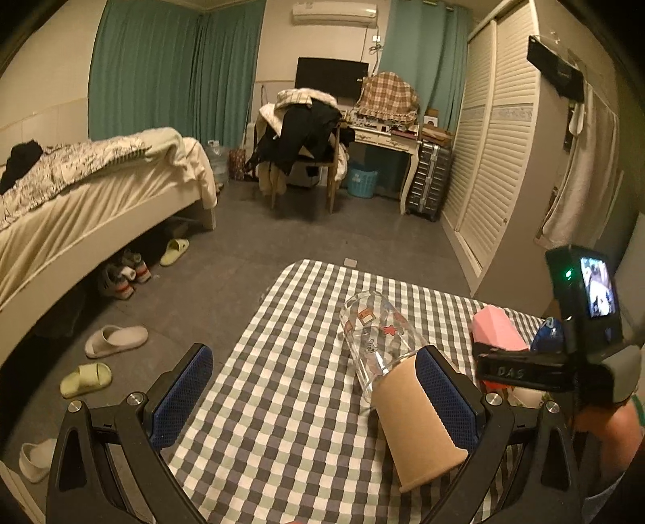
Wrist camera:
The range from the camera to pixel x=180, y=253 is 1.22 meters.
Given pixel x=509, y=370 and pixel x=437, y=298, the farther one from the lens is pixel x=437, y=298.
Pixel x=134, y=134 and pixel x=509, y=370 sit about 3.16 meters from each other.
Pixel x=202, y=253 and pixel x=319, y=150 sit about 0.90 meters from each other.
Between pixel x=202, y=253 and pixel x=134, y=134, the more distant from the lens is pixel x=134, y=134.
